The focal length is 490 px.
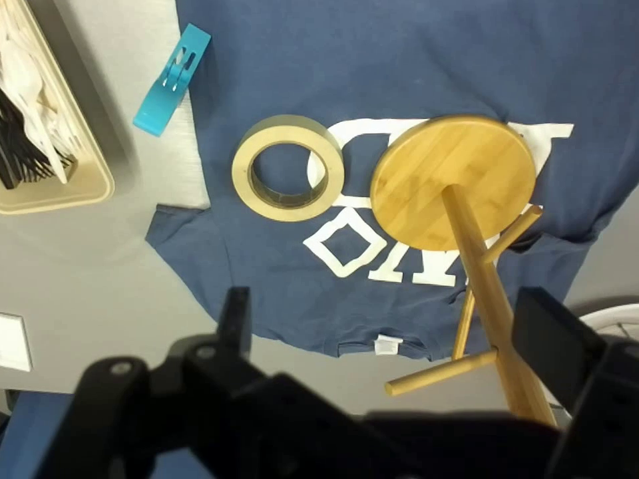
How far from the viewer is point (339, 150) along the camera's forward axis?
48.4cm

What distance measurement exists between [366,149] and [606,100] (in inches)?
8.33

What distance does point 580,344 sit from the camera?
0.427 feet

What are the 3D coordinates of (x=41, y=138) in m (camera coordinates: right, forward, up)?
(-0.277, 0.469, 0.101)

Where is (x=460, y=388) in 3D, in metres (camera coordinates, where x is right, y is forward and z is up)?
(0.217, 0.771, -0.231)

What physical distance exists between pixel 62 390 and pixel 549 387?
867 mm

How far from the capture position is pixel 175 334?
2.310ft

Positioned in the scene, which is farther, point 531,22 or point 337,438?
point 531,22

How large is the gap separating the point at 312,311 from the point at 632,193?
382 mm

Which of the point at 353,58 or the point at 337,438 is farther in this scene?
the point at 353,58

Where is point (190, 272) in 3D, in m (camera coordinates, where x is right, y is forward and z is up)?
(-0.166, 0.616, -0.042)

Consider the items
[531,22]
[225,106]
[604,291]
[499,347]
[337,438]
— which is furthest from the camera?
[604,291]

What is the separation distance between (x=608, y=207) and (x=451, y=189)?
16.2 centimetres

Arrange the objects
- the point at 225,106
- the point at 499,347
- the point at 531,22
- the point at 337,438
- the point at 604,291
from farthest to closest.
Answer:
the point at 604,291
the point at 225,106
the point at 531,22
the point at 499,347
the point at 337,438

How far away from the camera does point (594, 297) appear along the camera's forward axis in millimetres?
618

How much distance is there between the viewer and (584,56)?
0.426 m

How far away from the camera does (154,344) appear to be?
0.722 meters

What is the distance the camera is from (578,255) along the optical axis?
55.9cm

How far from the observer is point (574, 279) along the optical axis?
1.962 feet

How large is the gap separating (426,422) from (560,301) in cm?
56.8

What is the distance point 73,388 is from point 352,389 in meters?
0.473

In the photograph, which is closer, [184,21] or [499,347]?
[499,347]

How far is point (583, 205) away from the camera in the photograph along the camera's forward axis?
51.4 centimetres
